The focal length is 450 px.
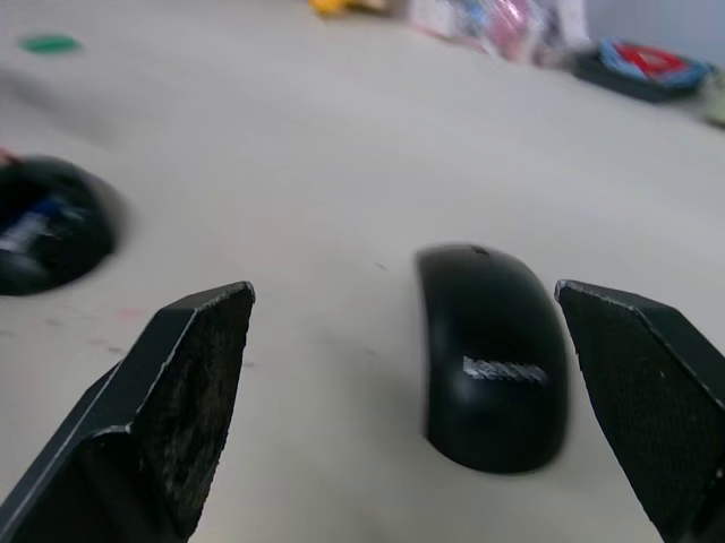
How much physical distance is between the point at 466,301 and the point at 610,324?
3.43 inches

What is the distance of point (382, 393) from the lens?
0.546ft

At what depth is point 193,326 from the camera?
6.9 centimetres

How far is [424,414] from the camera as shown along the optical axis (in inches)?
6.28

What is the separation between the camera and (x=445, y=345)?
0.16m

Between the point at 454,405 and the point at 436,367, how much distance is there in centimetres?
1.5

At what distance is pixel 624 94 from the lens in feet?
1.60

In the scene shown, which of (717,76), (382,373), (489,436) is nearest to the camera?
(489,436)

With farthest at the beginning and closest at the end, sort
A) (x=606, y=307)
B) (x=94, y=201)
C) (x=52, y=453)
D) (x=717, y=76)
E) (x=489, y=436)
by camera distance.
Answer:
(x=717, y=76) > (x=94, y=201) > (x=489, y=436) > (x=606, y=307) > (x=52, y=453)

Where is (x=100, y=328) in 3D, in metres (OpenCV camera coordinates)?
(-0.109, 0.024, 0.182)

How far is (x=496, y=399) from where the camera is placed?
14.2cm

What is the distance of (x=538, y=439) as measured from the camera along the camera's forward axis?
13.9 cm

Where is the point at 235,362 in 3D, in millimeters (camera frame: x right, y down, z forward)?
(-25, 18, 87)

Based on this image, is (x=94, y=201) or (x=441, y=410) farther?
(x=94, y=201)

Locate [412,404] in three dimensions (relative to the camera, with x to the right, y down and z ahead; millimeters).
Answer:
(19, 50, 165)

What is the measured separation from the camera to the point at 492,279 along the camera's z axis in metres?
0.18

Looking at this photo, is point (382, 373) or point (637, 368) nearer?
point (637, 368)

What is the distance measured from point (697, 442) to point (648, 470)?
0.043ft

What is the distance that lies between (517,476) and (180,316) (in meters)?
0.12

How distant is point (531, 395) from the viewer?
14.2 cm

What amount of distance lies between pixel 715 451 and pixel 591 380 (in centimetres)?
3.0

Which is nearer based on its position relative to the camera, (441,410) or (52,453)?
(52,453)

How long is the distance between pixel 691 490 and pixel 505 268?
0.431 feet
